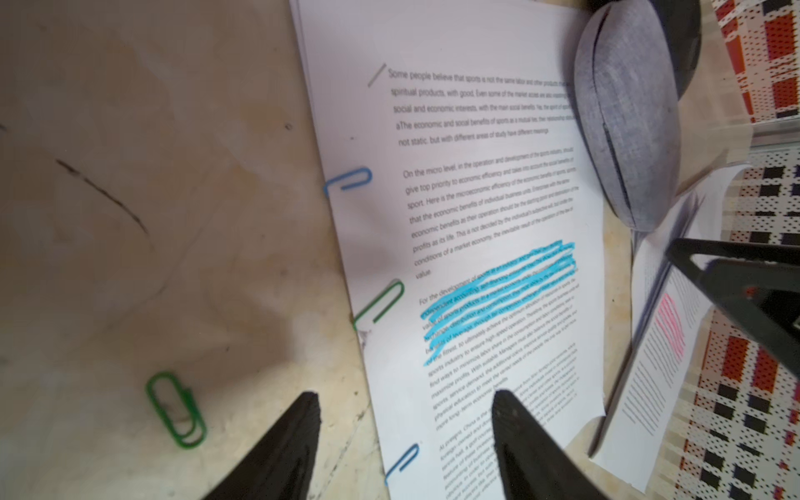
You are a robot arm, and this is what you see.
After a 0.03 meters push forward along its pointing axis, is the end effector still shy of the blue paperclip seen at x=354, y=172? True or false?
True.
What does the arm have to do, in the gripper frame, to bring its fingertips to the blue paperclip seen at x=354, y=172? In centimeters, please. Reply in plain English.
The fingertips will meet the blue paperclip seen at x=354, y=172 after a gripper-frame move of 2.0 centimeters to the left, 6.2 centimeters up and 5.2 centimeters forward.
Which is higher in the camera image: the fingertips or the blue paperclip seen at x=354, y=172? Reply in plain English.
The blue paperclip seen at x=354, y=172 is higher in the camera image.
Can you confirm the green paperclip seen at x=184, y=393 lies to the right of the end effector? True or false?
False.
